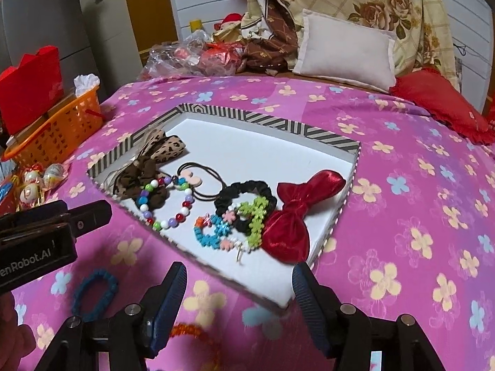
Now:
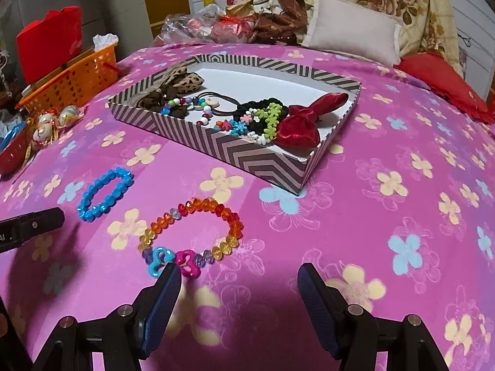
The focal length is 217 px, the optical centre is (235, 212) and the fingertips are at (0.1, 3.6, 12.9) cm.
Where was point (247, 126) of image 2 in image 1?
[229, 225]
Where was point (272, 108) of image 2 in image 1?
[256, 208]
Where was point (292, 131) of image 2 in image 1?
[280, 238]
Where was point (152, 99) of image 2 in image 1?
[129, 179]
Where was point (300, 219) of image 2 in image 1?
[282, 343]
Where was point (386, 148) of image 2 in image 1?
[385, 230]
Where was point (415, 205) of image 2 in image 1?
[406, 303]
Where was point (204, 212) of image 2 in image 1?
[189, 335]
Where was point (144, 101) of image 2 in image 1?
[121, 180]
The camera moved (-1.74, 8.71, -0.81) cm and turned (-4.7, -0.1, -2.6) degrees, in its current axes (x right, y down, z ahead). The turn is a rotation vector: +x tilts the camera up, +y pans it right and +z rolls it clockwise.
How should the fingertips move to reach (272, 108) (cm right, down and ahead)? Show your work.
Match in image 1: (256, 208)
Lens distortion: too large to triangulate
Estimated depth ≈ 20.1 cm
Right of the camera ≈ 3.7 cm
Down from the camera ≈ -10.5 cm
From the fingertips = (right, down, depth) - fingertips = (3.7, -10.5, 20.1) - (0.1, 3.6, 12.9) = (3.6, -14.1, 7.2) cm
Would the fingertips close on that exact spot? no
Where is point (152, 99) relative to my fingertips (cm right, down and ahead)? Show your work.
Match in image 1: (129, 179)
Lens distortion: too large to triangulate
Estimated depth ≈ 25.4 cm
Right of the camera ≈ -11.5 cm
Down from the camera ≈ -15.5 cm
From the fingertips = (right, down, depth) - fingertips = (-11.5, -15.5, 25.4) - (0.1, 3.6, 12.9) = (-11.6, -19.1, 12.5) cm
Would the fingertips close on that exact spot? no
